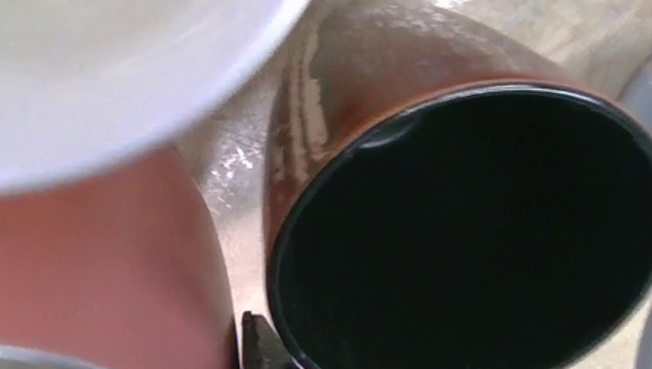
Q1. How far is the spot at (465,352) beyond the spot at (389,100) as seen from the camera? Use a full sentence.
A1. Subtracting the depth of the spot at (389,100) from that of the spot at (465,352) gives 38 mm.

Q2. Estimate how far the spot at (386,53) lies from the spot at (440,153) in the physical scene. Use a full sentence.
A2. The direct distance between the spot at (440,153) and the spot at (386,53) works out to 60 mm.

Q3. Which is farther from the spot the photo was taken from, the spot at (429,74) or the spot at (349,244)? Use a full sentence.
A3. Of the spot at (429,74) and the spot at (349,244), the one farther from the camera is the spot at (349,244).

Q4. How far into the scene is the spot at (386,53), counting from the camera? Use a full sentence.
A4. The distance between the lens and the spot at (386,53) is 112 mm.

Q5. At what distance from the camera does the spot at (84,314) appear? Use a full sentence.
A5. From the look of it, the spot at (84,314) is 92 mm from the camera.

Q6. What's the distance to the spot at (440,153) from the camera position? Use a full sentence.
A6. Along the camera's viewing axis, the spot at (440,153) is 168 mm out.

